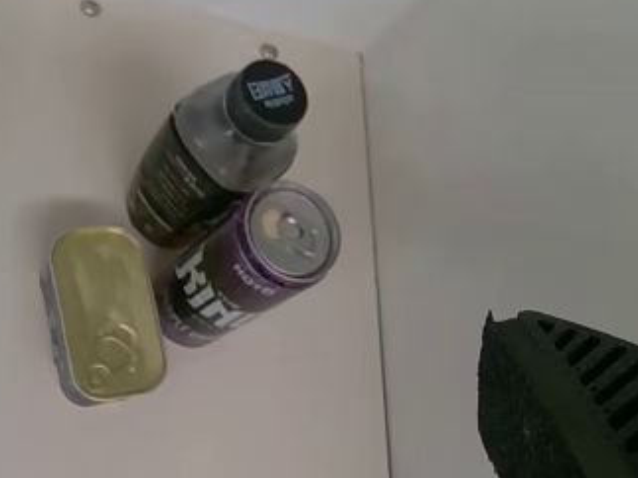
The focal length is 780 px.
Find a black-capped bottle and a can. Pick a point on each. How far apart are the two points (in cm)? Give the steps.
Black-capped bottle: at (224, 145), depth: about 41.1 cm
Can: at (273, 249), depth: about 38.6 cm
Difference across the image: about 6.2 cm
Depth difference = 41.1 - 38.6 = 2.5 cm
Total distance = sqrt(difference across the image^2 + depth difference^2) = sqrt(6.2^2 + 2.5^2) = 6.7 cm
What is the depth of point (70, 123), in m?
0.519
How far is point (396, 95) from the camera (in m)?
0.597
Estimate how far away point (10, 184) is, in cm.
49.0
